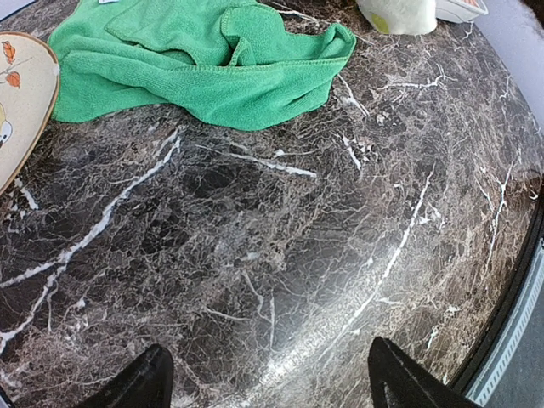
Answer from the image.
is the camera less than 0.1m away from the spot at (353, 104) Nope.
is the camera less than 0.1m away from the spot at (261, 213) Nope.
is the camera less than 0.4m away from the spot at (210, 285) Yep.
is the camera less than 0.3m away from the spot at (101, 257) Yep.
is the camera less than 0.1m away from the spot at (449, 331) Nope.
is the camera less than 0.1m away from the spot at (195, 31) Nope.
